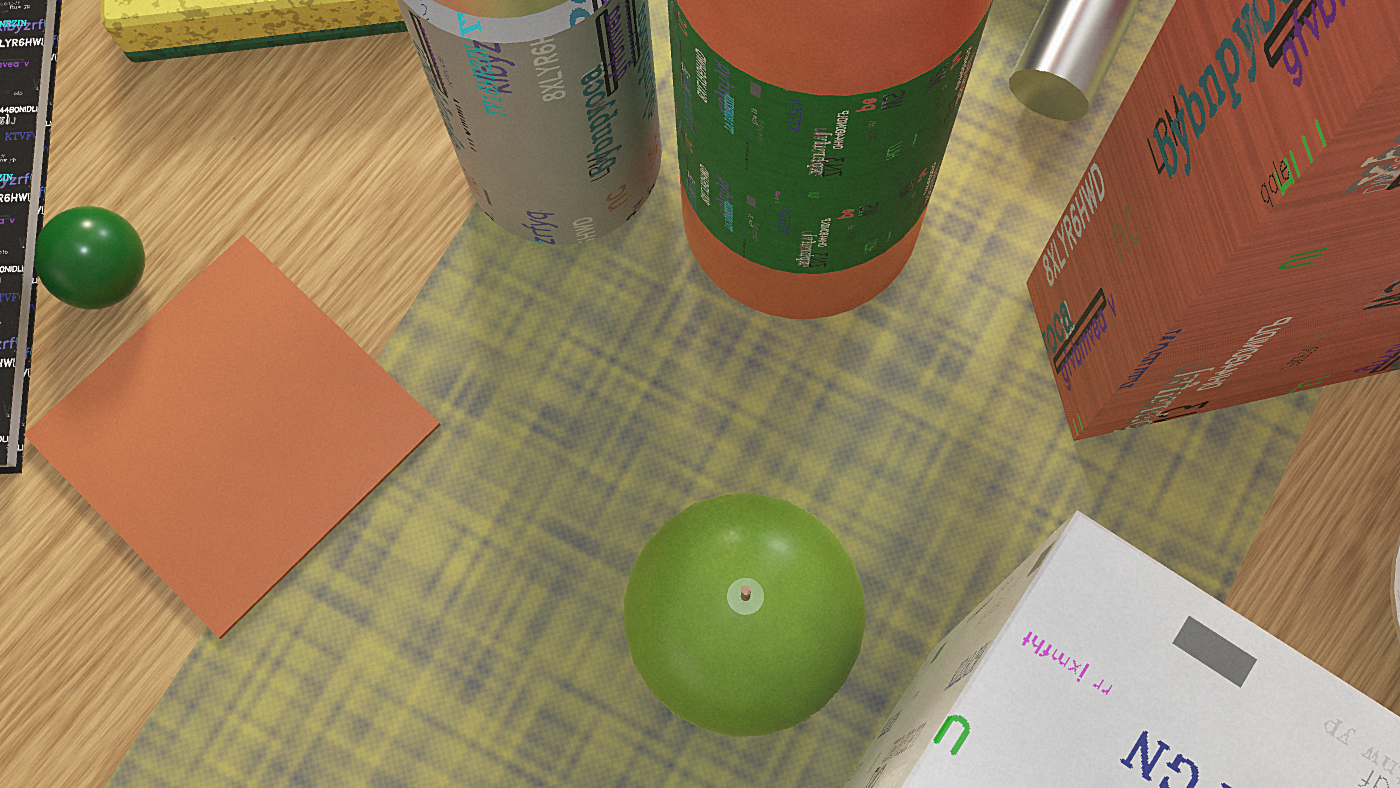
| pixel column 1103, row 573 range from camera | 26 cm |
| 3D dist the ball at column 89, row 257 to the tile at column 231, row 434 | 7 cm |
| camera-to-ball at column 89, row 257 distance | 46 cm |
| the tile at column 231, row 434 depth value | 47 cm |
